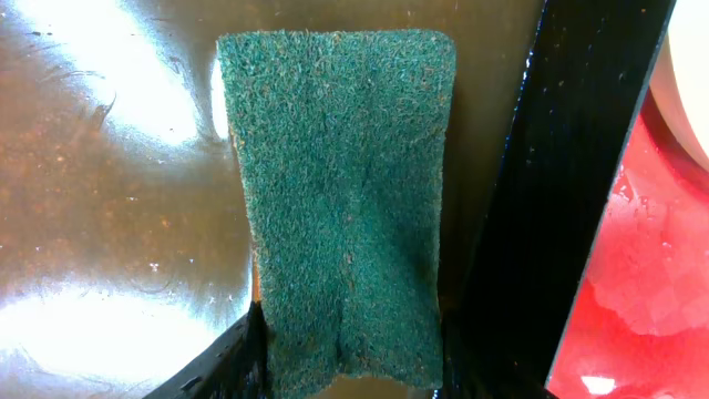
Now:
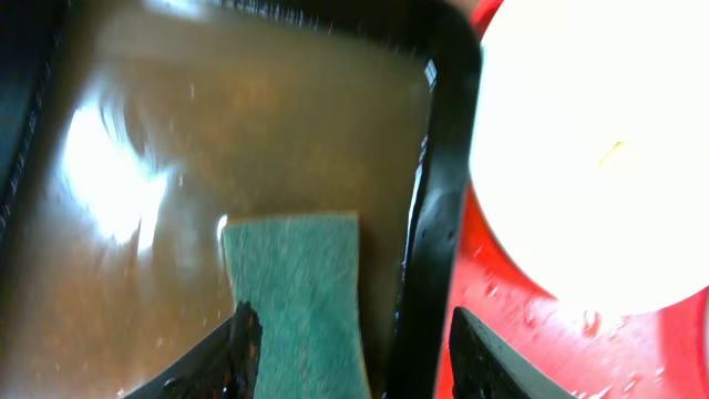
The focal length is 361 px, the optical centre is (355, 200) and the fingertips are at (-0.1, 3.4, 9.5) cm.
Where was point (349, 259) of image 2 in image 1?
[435, 113]
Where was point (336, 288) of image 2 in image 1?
[407, 163]
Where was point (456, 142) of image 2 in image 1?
out of view
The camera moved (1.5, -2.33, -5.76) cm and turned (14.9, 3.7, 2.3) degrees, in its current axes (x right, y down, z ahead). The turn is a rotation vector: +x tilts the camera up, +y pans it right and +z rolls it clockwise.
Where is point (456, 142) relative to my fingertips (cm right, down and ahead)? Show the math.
Match in image 1: out of view, so can't triangulate
Depth ≈ 15.8 cm
Right of the camera = (x − centre x) × depth ÷ focal length = (456 − 355) × 15.8 ÷ 361 = 4.4 cm
Down from the camera = (y − centre y) × depth ÷ focal length = (142 − 200) × 15.8 ÷ 361 = -2.5 cm
Offset = (right, down, depth) − fingertips = (4.4, -2.5, 15.8) − (-0.1, 3.4, 9.5) = (4.5, -5.9, 6.3) cm
If I closed now, would that point be between the fingertips? no
